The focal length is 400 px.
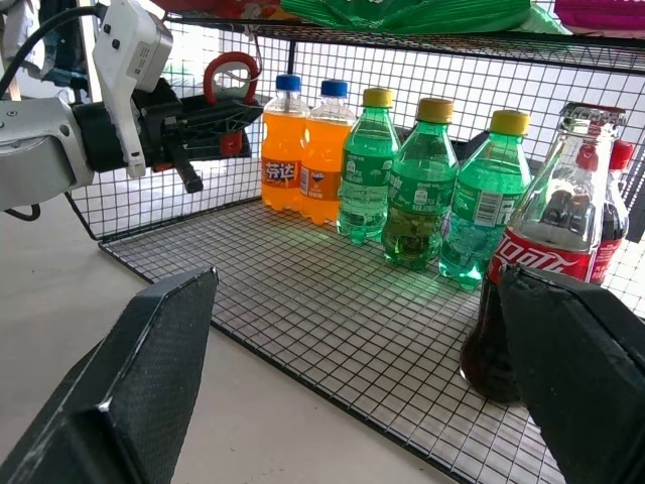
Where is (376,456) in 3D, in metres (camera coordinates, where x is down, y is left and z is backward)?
(0.120, -0.032, -0.215)

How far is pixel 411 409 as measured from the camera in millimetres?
243

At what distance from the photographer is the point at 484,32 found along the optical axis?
0.199m

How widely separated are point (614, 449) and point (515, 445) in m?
0.200

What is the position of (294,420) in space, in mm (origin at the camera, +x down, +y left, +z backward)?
(108, 14, -232)

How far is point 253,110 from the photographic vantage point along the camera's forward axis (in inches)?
12.38

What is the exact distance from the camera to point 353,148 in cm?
39.8

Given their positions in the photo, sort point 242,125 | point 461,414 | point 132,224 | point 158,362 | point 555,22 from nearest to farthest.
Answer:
point 158,362 < point 555,22 < point 461,414 < point 242,125 < point 132,224

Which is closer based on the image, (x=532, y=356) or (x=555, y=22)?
(x=532, y=356)

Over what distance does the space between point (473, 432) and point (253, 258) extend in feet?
0.792

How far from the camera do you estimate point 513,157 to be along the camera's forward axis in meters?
0.321

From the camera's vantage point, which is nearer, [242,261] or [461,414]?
[461,414]

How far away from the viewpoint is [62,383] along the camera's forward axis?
0.060 meters

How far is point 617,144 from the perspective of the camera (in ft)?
0.835

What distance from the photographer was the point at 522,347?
0.286 ft

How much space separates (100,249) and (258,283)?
0.167 m

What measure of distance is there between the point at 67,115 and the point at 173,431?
0.252 meters

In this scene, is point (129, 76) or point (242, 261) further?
point (242, 261)

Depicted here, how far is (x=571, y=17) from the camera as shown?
0.558 ft

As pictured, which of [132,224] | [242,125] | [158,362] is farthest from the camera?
[132,224]

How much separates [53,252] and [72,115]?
0.174 m

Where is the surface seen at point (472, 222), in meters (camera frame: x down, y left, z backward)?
(-0.014, -0.134, -0.342)

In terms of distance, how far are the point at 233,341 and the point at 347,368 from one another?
0.084 meters
